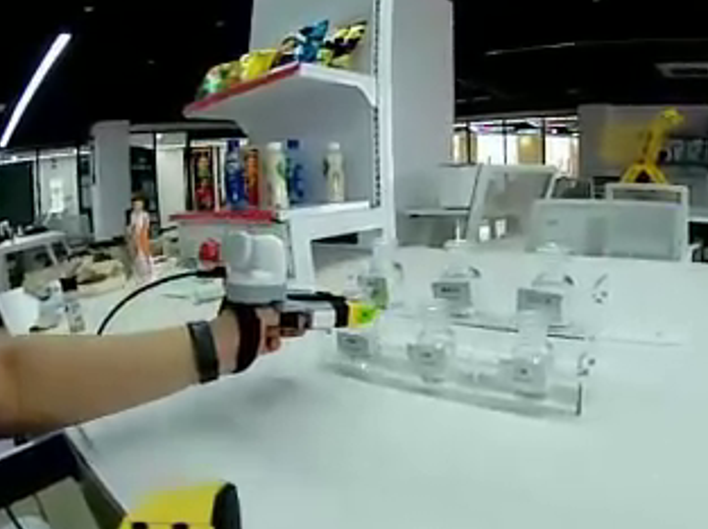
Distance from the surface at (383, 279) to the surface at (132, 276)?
1.076 m.
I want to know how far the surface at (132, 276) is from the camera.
1.387 m.
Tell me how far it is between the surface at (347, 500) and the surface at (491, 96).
6.161 m.
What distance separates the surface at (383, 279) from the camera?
0.612 m.
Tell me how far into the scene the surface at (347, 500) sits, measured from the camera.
0.346 m.
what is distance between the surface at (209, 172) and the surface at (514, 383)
1.397 m.
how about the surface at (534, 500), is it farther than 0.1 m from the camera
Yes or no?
Yes.
